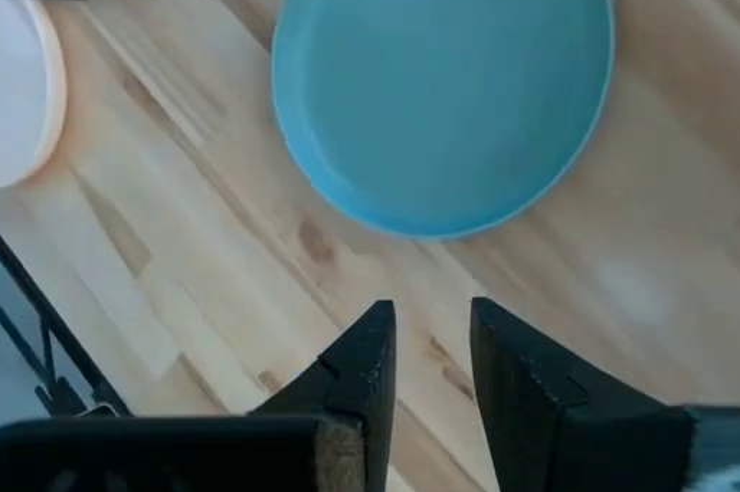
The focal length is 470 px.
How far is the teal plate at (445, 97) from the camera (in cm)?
26.3
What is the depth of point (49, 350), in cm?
41.9
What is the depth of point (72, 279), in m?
0.407
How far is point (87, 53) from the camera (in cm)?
35.9
